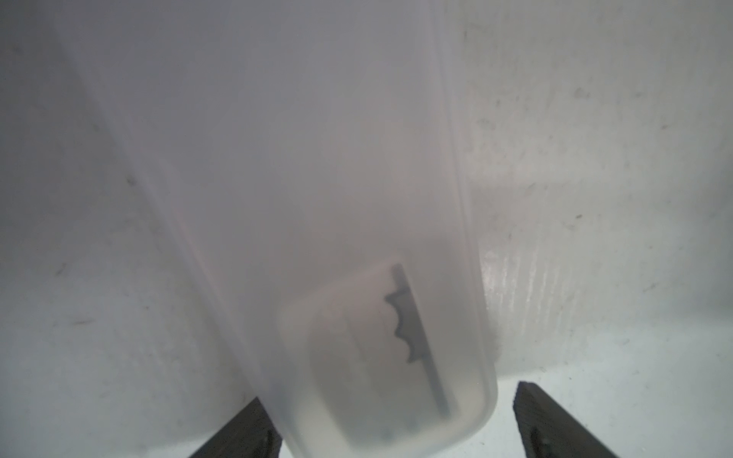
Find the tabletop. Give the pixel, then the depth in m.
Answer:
(595, 197), 0.094 m

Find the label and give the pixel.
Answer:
[356,356]

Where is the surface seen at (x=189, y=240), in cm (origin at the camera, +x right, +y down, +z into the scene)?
(-6.0, -0.1, 7.9)

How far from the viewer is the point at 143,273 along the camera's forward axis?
3.05 inches

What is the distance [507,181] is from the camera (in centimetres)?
8.7

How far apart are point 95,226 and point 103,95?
1.29 inches

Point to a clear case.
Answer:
(318,197)

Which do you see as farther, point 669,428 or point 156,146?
point 669,428

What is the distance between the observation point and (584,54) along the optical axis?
0.261ft

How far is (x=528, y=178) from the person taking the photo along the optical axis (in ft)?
0.289

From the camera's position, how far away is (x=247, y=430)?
0.241 feet

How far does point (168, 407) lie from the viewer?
0.093m

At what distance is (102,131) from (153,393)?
0.265ft

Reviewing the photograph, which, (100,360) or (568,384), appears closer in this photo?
(100,360)

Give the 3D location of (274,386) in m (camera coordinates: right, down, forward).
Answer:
(-0.043, 0.052, 0.099)

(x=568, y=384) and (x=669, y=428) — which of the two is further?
(x=669, y=428)

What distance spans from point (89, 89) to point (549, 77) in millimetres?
126

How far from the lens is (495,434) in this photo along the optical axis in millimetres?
126

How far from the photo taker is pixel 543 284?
0.102 m

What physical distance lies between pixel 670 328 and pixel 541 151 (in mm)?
111
